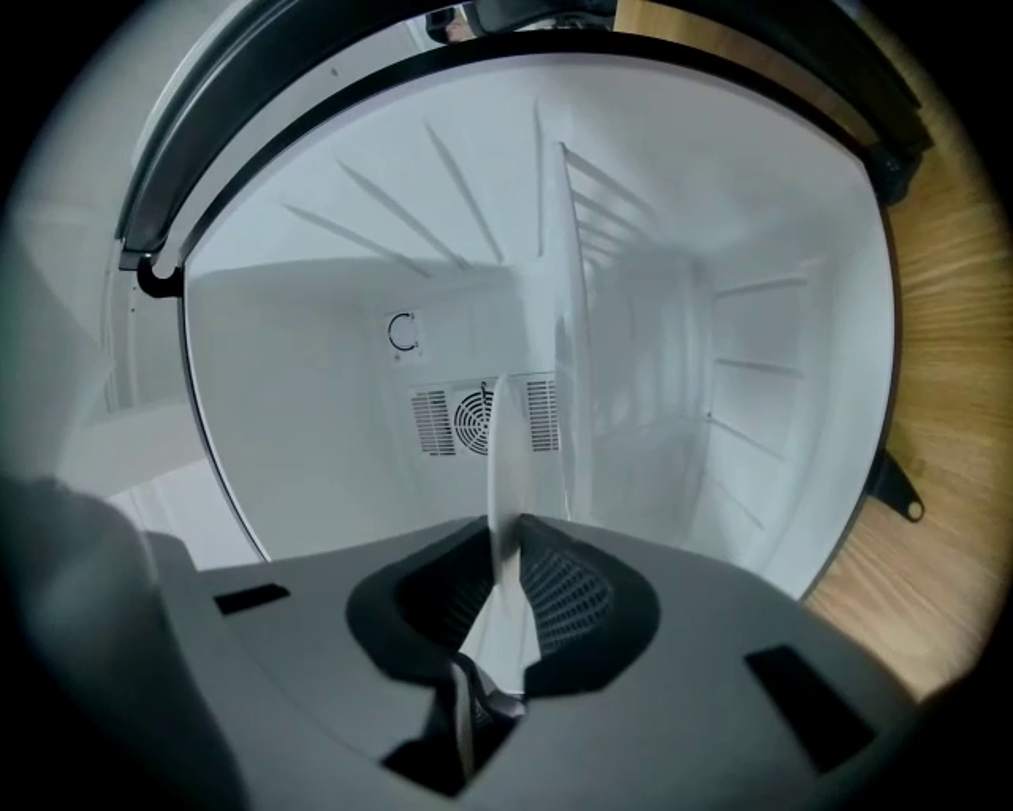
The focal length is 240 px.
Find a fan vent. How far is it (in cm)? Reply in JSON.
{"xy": [431, 412], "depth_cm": 28.9}
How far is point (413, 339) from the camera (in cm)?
26.7
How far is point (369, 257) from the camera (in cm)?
15.2
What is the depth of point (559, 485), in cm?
29.1
